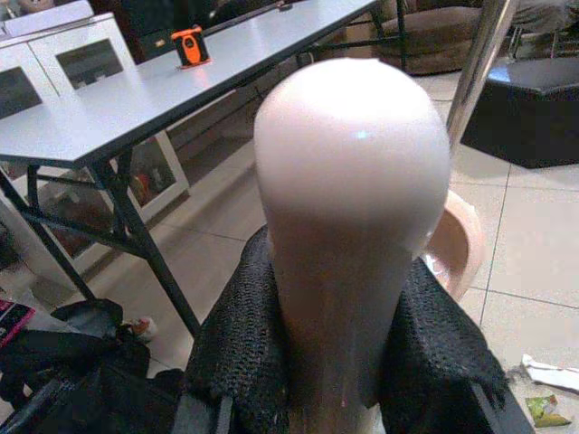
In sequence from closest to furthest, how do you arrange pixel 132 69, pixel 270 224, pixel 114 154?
pixel 270 224
pixel 114 154
pixel 132 69

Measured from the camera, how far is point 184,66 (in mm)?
921

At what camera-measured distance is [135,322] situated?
101.5 centimetres

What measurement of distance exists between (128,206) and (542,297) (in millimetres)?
934

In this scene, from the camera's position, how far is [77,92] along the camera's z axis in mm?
1046

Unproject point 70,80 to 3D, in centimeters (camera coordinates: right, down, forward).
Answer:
(-77.4, -48.6, 128.4)

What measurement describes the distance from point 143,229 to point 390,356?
2.067 ft

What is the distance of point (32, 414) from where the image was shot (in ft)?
2.301

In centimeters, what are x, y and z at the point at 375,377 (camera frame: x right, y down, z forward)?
(1.5, 2.9, 6.7)

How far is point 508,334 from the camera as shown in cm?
82.9

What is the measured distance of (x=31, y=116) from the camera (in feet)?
2.978

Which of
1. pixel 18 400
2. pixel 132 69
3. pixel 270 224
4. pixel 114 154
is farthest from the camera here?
pixel 132 69

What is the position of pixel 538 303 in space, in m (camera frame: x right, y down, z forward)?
(0.587, 0.199, 0.869)

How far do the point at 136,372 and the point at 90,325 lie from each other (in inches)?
6.31

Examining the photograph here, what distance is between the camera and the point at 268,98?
2.43 inches

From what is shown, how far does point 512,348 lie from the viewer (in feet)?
2.630

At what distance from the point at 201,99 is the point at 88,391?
2.001 feet

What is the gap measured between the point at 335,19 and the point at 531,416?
3.374 feet

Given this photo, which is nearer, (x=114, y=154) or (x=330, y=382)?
(x=330, y=382)

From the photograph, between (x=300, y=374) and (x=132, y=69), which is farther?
(x=132, y=69)

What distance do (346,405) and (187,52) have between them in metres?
0.980

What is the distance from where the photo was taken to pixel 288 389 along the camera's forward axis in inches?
2.54

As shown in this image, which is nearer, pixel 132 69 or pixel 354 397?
pixel 354 397
